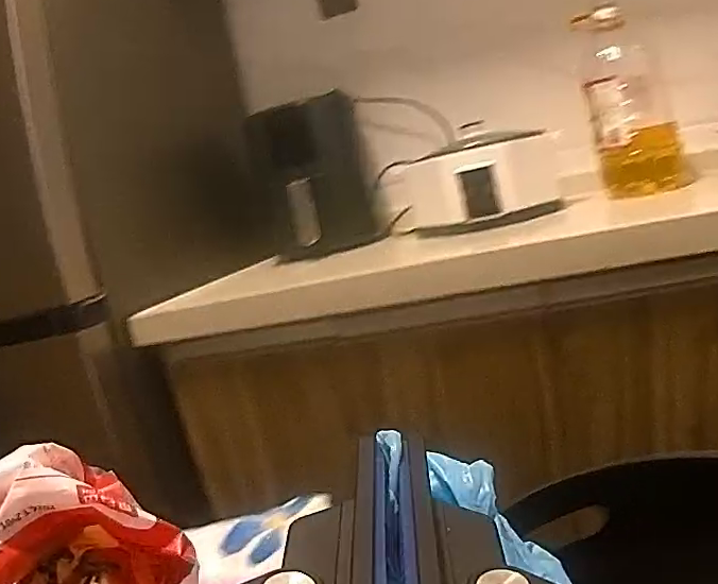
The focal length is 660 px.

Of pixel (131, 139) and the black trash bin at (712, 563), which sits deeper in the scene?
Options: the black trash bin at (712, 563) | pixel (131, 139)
pixel (131, 139)
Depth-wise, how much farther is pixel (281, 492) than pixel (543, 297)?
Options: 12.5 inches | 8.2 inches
8.2 inches
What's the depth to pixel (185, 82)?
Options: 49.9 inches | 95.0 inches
49.9 inches
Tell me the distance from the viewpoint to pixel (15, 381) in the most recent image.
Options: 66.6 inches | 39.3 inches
39.3 inches
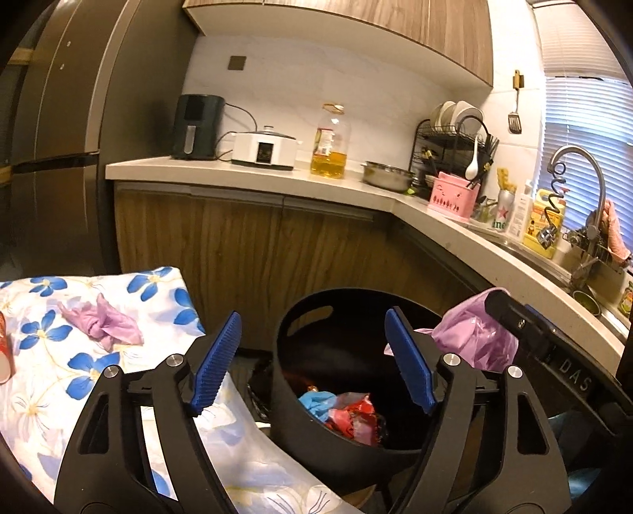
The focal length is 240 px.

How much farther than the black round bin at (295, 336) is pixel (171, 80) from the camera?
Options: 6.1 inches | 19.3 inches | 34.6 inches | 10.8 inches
19.3 inches
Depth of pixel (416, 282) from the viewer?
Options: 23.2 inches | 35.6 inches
23.2 inches
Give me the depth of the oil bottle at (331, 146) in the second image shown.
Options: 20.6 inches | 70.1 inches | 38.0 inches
38.0 inches
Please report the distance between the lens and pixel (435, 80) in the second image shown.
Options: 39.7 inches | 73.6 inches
39.7 inches
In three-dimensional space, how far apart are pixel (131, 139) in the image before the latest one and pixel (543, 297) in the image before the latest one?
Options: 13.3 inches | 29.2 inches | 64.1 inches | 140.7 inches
29.2 inches
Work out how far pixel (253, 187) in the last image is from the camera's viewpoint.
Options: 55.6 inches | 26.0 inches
26.0 inches
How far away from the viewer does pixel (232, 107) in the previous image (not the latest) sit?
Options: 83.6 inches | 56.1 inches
56.1 inches
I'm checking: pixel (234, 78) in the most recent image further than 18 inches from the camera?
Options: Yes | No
Yes
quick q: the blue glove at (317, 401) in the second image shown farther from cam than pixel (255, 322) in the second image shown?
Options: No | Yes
No
